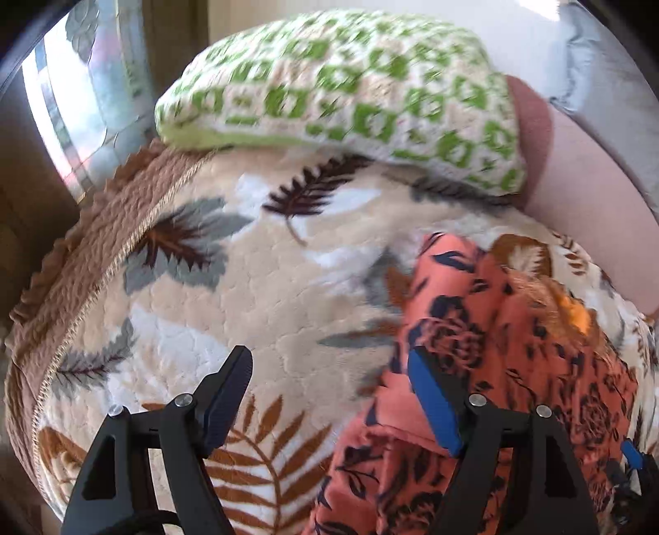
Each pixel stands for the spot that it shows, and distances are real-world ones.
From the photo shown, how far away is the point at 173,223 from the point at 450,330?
282mm

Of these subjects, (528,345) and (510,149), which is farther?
(510,149)

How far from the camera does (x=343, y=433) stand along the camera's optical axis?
149mm

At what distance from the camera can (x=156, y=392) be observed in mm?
147

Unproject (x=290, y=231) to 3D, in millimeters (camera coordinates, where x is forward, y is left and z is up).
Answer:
(237, 36, 50)

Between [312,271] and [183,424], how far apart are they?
0.545 feet

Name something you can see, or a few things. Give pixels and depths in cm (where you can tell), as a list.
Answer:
- pink bolster (597, 185)
- leaf-patterned blanket (247, 288): 20.2 cm
- orange garment (515, 371): 16.7 cm
- green-and-white checked pillow (350, 91): 20.5 cm
- window (70, 103)

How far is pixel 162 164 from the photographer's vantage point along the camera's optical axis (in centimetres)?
27.6

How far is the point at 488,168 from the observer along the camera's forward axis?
232 millimetres

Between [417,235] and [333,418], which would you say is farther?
[417,235]

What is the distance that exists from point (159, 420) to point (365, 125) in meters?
0.287

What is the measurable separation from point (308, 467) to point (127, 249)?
0.881ft

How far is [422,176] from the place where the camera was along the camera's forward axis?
0.925 ft

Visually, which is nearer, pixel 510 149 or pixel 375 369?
pixel 375 369

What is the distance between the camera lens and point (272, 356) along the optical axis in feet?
0.576

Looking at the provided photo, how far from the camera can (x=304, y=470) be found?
134 millimetres

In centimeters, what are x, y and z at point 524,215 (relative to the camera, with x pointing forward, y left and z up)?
(32.2, -33.0, 11.4)

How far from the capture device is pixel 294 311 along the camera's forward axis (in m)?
0.195
